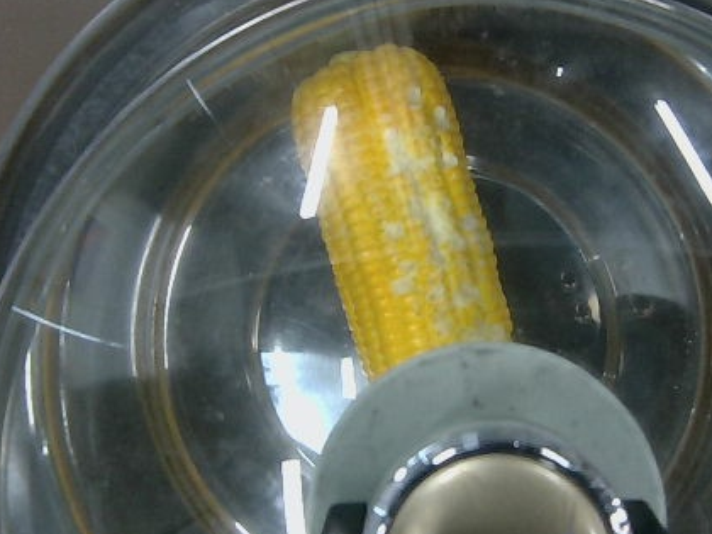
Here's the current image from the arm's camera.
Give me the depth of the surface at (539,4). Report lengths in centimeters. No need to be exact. 19 cm, roughly.
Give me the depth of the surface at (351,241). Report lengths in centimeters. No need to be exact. 23 cm, roughly.
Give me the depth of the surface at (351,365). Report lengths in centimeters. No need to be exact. 24 cm, roughly.
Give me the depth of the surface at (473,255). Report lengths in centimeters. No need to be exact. 23 cm, roughly.
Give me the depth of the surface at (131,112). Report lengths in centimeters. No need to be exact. 20 cm, roughly.
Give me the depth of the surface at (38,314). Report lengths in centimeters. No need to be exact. 21 cm, roughly.
